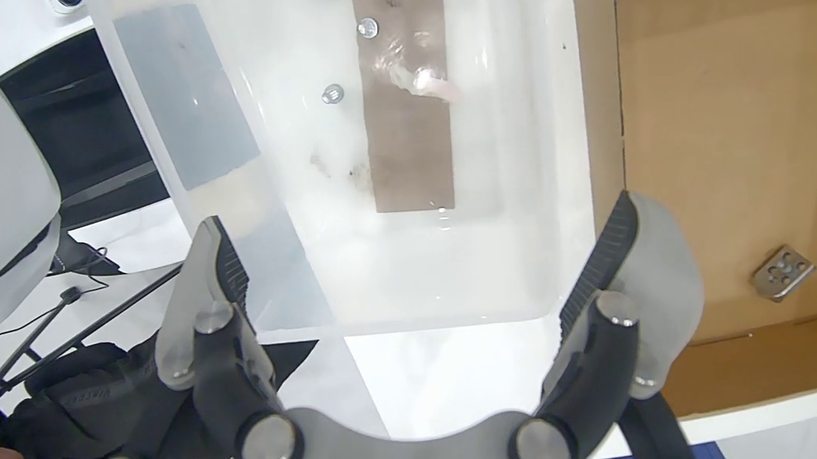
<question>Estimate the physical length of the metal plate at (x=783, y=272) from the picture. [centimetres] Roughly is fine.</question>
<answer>roughly 4 centimetres</answer>
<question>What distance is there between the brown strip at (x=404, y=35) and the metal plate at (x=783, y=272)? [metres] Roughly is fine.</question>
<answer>roughly 0.34 metres</answer>
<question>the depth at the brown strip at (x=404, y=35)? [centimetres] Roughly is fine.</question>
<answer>roughly 24 centimetres</answer>
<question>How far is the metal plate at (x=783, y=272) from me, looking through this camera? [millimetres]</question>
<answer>roughly 279 millimetres</answer>
